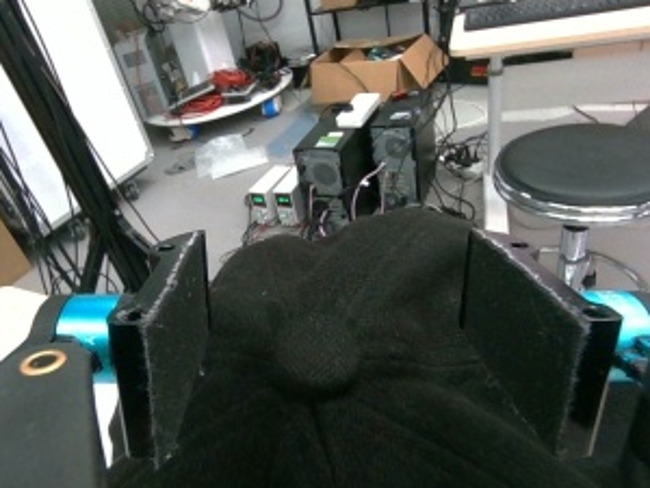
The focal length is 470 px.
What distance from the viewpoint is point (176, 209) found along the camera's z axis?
210.6 centimetres

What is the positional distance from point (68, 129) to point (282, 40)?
228.3 centimetres

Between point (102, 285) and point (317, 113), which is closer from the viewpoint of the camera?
point (102, 285)

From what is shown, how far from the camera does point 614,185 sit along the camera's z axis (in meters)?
0.819

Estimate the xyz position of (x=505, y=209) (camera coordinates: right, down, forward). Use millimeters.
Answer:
(560, -109, 1516)

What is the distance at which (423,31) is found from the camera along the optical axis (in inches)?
108.17

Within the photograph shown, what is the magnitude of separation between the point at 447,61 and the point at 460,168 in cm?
94.0

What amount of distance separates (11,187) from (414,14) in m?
2.392

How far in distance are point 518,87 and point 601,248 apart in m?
0.535

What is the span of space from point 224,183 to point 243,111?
926mm

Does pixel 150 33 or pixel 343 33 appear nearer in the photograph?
pixel 150 33

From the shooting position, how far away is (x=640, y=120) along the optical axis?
1.843m

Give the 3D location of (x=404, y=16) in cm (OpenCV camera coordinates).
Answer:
(45.6, -133.0, 277.4)

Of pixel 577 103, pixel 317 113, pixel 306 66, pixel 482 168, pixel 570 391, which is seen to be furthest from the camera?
pixel 306 66

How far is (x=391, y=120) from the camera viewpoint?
1585mm

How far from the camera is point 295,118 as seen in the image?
270.9 cm

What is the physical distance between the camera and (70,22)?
1.841 m

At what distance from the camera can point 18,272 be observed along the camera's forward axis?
1849mm

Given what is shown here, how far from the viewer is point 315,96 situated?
2.540 meters

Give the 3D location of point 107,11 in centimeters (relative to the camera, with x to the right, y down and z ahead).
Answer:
(-123.9, -132.1, 256.2)

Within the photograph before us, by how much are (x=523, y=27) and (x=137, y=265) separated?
126.8 cm

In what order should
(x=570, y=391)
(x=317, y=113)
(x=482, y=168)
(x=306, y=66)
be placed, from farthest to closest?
1. (x=306, y=66)
2. (x=317, y=113)
3. (x=482, y=168)
4. (x=570, y=391)
